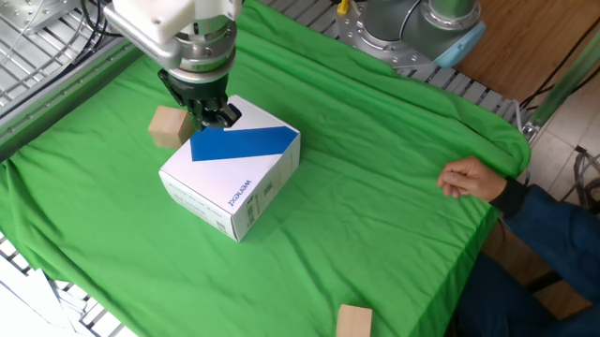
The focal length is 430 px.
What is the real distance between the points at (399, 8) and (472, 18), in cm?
15.2
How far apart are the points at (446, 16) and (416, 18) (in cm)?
8.7
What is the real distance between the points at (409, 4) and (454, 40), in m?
0.125
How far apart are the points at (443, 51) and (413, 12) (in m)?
0.102
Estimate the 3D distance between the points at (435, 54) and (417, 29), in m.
0.064
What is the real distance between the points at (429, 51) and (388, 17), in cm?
11.7
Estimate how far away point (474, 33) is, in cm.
84.6
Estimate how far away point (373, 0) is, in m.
0.930
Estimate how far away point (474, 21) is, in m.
0.831
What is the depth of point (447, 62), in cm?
88.8
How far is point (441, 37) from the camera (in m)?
0.857
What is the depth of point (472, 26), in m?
0.838
